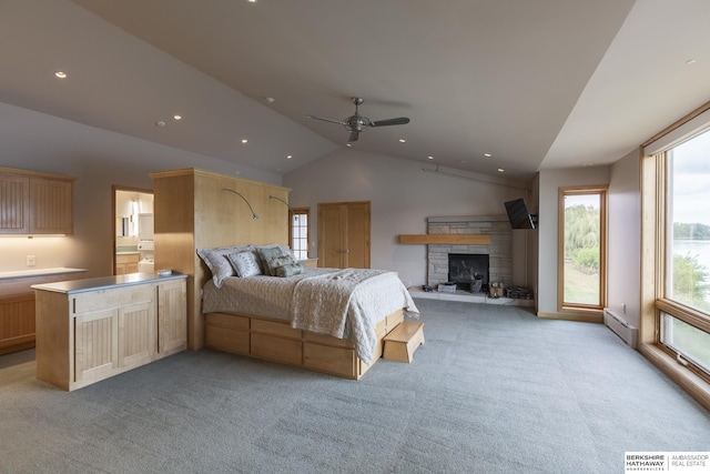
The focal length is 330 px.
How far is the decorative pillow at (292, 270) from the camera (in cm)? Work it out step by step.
Endpoints: (275, 273), (305, 267)
Actual span ≈ 36.5 cm
Span in the image = √((305 − 275)² + (273 − 267)²) = 31 px
Depth = focal length × actual span ÷ span in the image = 330 × 36.5 ÷ 31 = 388.5 cm
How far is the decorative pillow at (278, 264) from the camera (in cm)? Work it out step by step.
Endpoints: (265, 270), (296, 260)
Actual span ≈ 40.0 cm
Span in the image = √((296 − 265)² + (270 − 260)²) = 33 px
Depth = focal length × actual span ÷ span in the image = 330 × 40.0 ÷ 33 = 400.0 cm
